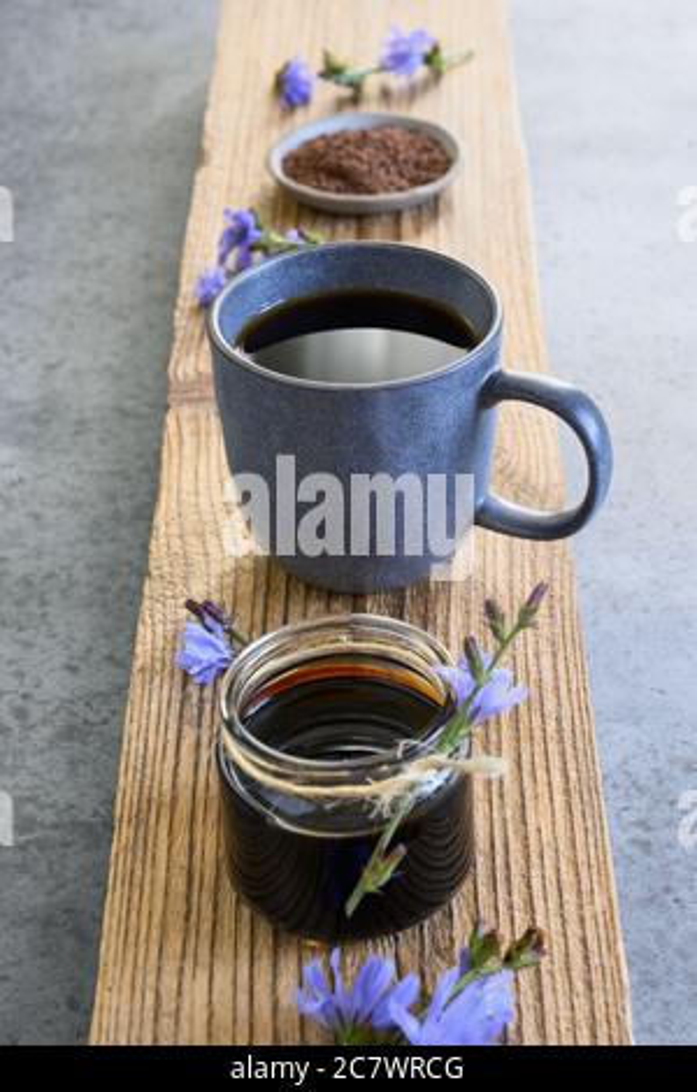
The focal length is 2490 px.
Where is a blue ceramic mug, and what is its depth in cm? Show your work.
Pixel: (386, 410)
Edges: (210, 331), (600, 503)
Size in the image = sqrt((600 - 210)^2 + (503 - 331)^2) = 426 px
Real size: about 12.8 cm
Distance = focal length * real size / size in the image = 2490 * 12.8 / 426 = 74.8 cm
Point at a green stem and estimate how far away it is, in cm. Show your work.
Pixel: (407, 805)
Edges: (347, 916), (519, 621)
Size in the image = sqrt((519 - 347)^2 + (916 - 621)^2) = 341 px
Real size: about 9.0 cm
Distance = focal length * real size / size in the image = 2490 * 9.0 / 341 = 65.7 cm
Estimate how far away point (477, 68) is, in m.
1.192
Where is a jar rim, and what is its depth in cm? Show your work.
Pixel: (324, 628)
Edges: (221, 716), (451, 665)
Size in the image = sqrt((451 - 221)^2 + (716 - 665)^2) = 236 px
Real size: about 6.4 cm
Distance = focal length * real size / size in the image = 2490 * 6.4 / 236 = 67.5 cm
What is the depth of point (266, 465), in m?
0.756
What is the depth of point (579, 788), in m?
0.725
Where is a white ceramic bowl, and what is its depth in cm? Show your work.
Pixel: (363, 198)
Edges: (268, 166), (461, 163)
Size in the image = sqrt((461 - 268)^2 + (166 - 163)^2) = 193 px
Real size: about 8.0 cm
Distance = focal length * real size / size in the image = 2490 * 8.0 / 193 = 103.2 cm
